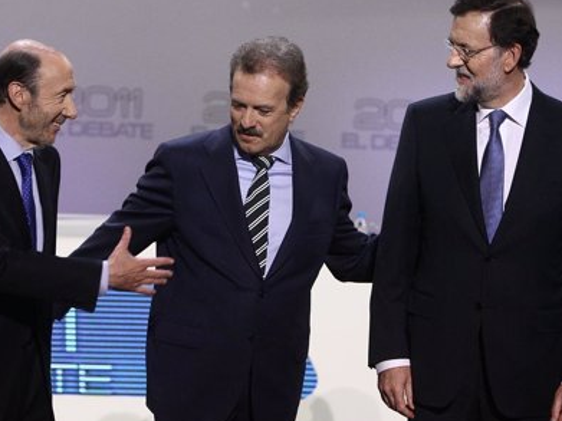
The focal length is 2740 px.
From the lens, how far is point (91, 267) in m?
5.64

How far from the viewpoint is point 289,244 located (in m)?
5.79

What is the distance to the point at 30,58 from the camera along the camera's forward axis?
5.58 m

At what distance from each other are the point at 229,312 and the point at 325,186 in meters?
0.42

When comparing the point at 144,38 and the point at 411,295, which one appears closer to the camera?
the point at 411,295

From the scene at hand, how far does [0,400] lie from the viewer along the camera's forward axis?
18.4ft

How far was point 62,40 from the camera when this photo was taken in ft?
48.3

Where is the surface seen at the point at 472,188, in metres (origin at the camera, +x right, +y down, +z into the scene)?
(0.37, -0.04, 5.32)

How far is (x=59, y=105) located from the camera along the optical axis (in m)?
5.64

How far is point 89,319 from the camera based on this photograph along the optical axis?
8.10m

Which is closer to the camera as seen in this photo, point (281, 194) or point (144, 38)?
point (281, 194)

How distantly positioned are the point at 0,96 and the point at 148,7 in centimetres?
918

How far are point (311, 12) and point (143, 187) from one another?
29.2 feet

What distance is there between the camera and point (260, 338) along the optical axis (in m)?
5.75

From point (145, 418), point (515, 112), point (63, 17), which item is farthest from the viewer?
point (63, 17)

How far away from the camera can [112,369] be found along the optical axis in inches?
318

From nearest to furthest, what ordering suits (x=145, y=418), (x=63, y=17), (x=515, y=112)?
(x=515, y=112)
(x=145, y=418)
(x=63, y=17)

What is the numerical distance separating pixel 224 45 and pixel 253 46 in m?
9.20

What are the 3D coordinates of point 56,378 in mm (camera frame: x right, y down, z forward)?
(-664, 498, 8109)

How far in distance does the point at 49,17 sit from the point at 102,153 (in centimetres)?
78

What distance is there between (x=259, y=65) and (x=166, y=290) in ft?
1.96

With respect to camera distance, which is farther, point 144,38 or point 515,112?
point 144,38

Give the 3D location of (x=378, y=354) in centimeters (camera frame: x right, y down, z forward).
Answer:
(19, 29, 545)
